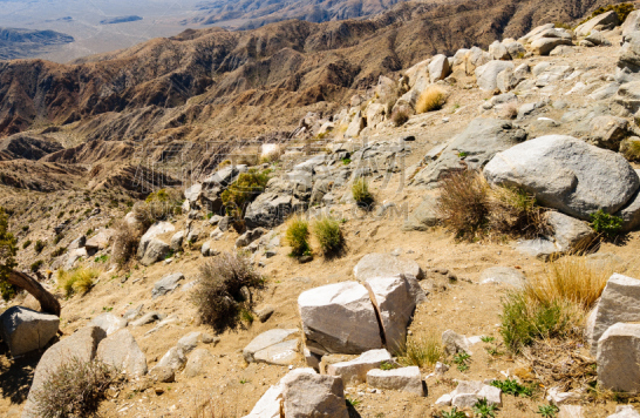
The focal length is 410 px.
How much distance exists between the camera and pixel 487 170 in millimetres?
6778

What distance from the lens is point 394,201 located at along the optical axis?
843 cm

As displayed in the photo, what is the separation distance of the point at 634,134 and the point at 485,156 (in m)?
2.26

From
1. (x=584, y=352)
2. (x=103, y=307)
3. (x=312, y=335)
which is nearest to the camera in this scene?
(x=584, y=352)

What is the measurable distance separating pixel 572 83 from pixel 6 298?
13666 millimetres

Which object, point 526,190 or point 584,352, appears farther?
point 526,190

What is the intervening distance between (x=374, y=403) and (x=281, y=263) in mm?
3935

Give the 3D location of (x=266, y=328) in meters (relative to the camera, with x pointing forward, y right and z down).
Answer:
(6.00, -0.79, 1.70)

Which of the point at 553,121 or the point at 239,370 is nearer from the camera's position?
the point at 239,370

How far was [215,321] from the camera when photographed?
21.2 ft

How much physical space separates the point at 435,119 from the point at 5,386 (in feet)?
39.8

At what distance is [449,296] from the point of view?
5.39 metres

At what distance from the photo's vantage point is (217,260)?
716 cm

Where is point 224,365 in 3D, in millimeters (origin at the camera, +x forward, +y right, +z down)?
(5299, -1244, 1991)

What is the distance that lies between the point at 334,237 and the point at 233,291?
1972 millimetres

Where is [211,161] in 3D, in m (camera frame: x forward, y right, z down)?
(34.56, -9.46, -4.14)

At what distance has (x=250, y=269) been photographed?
700cm

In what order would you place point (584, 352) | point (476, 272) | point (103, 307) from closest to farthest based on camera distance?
1. point (584, 352)
2. point (476, 272)
3. point (103, 307)

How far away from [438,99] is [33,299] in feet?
45.1

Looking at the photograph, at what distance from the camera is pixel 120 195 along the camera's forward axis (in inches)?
1162

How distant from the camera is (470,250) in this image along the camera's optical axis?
6362 mm

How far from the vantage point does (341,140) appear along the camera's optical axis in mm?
16638

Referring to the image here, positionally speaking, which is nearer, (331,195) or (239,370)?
(239,370)
